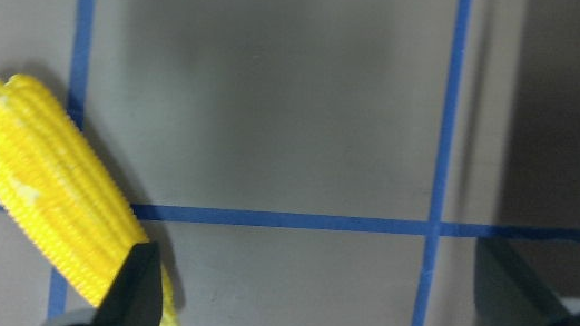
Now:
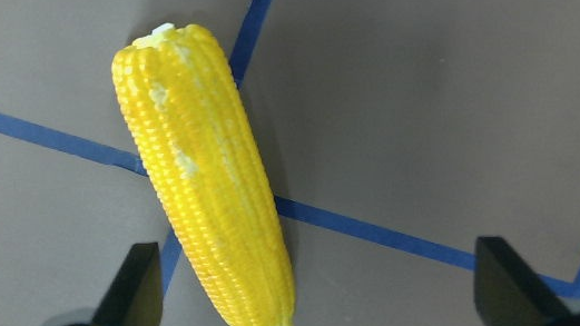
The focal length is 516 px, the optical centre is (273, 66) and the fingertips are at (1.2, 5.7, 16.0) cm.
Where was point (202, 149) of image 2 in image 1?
[38, 177]
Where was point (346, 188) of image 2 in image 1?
[200, 183]
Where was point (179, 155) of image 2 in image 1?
[19, 186]
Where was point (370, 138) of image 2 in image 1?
[209, 135]
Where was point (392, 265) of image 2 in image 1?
[262, 241]
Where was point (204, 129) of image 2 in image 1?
[36, 160]
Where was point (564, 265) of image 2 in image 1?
[416, 206]
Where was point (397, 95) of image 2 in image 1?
[223, 92]
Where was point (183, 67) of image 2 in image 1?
[4, 112]
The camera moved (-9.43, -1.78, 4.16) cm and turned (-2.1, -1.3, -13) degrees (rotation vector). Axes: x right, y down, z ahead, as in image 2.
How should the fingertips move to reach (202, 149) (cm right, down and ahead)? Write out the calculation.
Match in image 1: (38, 177)
Lens distortion: small
With the camera's turn undone = (38, 177) rotated by (2.1, 1.3, 13) degrees = (37, 103)
Disparity in x = 37 - 202 = -165 px
Pixels from centre = 37 - 273 = -236 px
Depth = (focal length · move right - pixels from centre · move ahead) / disparity = (516 · (-9.43) - (-236) · 4.16) / (-165) = (-4865.88 - (-981.76)) / (-165) = -3884.12 / (-165) = 23.5 cm
Right of the camera = (x - centre x) · depth / focal length = (202 - 273) · 23.5 / 516 = -3.2 cm
Down from the camera = (y - centre y) · depth / focal length = (149 - 66) · 23.5 / 516 = 3.8 cm
Offset = (right, down, depth) - fingertips = (-3.2, 3.8, 23.5) - (1.2, 5.7, 16.0) = (-4.4, -1.9, 7.5) cm
Would closing now pinch that exact spot? no
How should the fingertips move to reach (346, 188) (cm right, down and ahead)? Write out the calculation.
Match in image 1: (200, 183)
Lens distortion: small
With the camera's turn undone = (200, 183) rotated by (2.1, 1.3, 13) degrees = (190, 145)
Disparity in x = 190 - 346 = -156 px
Pixels from centre = 190 - 273 = -83 px
Depth = (focal length · move right - pixels from centre · move ahead) / disparity = (516 · (-9.43) - (-83) · 4.16) / (-156) = (-4865.88 - (-345.28)) / (-156) = -4520.6 / (-156) = 29.0 cm
Right of the camera = (x - centre x) · depth / focal length = (346 - 273) · 29.0 / 516 = 4.1 cm
Down from the camera = (y - centre y) · depth / focal length = (188 - 66) · 29.0 / 516 = 6.9 cm
Offset = (right, down, depth) - fingertips = (4.1, 6.9, 29.0) - (1.2, 5.7, 16.0) = (2.9, 1.2, 13.0) cm
Would closing now pinch that exact spot? no
